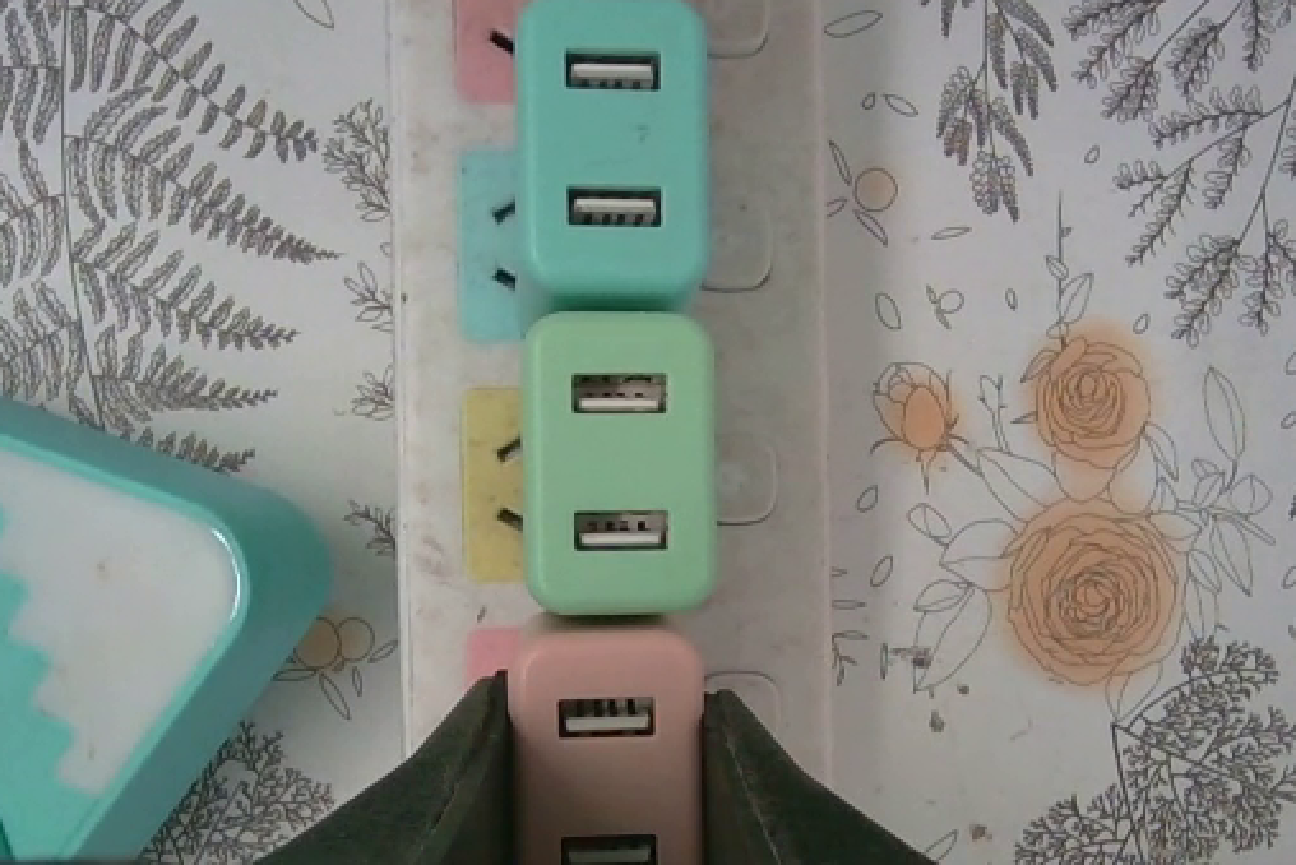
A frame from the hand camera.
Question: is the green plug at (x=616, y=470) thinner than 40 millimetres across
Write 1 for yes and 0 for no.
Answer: 1

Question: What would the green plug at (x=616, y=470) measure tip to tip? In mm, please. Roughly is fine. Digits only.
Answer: 40

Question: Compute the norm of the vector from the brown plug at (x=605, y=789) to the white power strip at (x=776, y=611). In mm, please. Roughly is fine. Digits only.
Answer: 62

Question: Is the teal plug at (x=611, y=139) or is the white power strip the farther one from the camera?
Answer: white power strip

